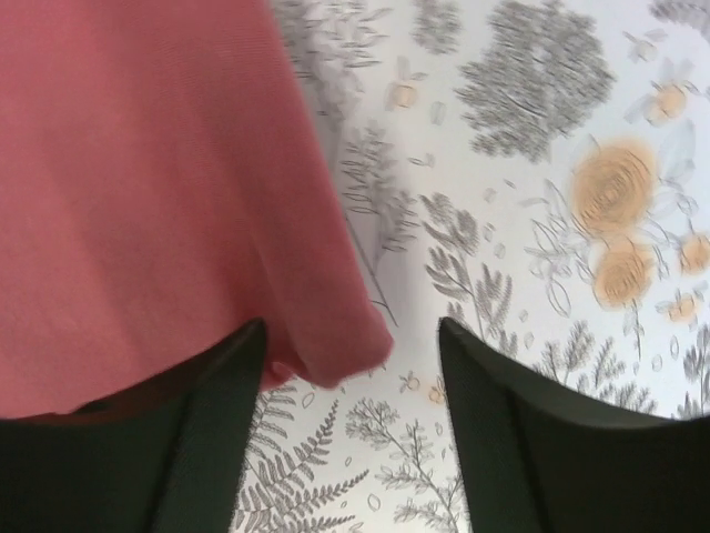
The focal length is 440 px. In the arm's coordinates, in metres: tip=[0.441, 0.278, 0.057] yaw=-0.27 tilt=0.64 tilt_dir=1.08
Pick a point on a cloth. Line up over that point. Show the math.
Cloth: at (171, 213)
Going straight down, the gripper lands at: (350, 324)
Error right in the image ≈ -0.058 m
Error up in the image ≈ 0.039 m
Image right, in the arm's axes = (cos(yaw), sin(yaw)) = (cos(-0.27), sin(-0.27)) = (0.964, -0.267)
Image up, in the arm's axes = (-sin(yaw), cos(yaw)) = (0.267, 0.964)
Move = error right × image right + error up × image up = -0.058 × (0.964, -0.267) + 0.039 × (0.267, 0.964) = (-0.045, 0.053) m
New position = tip + move = (0.441, 0.278) + (-0.045, 0.053) = (0.396, 0.331) m
Length of the move = √((-0.045)² + 0.053²) = 0.070 m
Lined up before the move (within 0.02 m)? 0.070 ≥ 0.02, so no
